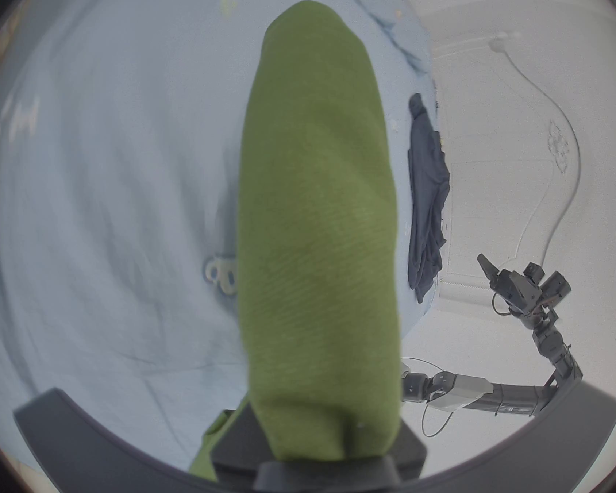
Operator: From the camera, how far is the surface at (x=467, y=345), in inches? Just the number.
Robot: 24.3
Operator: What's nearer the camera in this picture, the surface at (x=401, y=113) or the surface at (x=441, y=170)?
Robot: surface at (x=401, y=113)
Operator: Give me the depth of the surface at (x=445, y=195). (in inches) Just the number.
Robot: 22.8
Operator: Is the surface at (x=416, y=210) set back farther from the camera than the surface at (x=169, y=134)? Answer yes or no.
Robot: yes
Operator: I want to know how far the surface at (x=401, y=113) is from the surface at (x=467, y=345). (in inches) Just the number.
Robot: 37.1
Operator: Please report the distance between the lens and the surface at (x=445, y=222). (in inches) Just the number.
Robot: 28.2
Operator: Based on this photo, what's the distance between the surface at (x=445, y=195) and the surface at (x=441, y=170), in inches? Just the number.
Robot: 5.5
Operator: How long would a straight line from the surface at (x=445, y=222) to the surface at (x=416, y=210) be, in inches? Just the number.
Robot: 16.8
